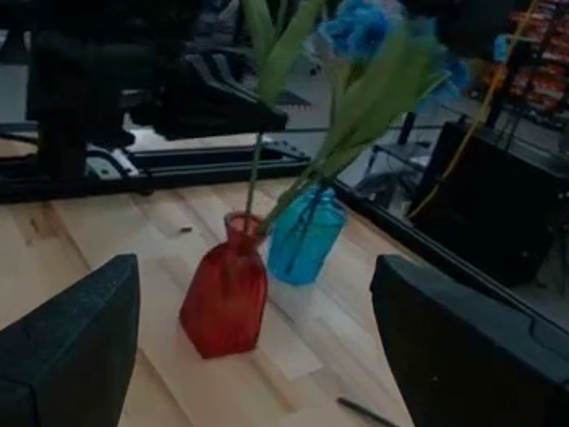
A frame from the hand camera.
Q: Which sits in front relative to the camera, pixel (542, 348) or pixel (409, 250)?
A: Pixel (542, 348)
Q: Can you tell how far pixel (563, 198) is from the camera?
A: Approximately 229.3 centimeters
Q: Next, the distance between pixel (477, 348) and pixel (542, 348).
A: Approximately 0.8 centimeters
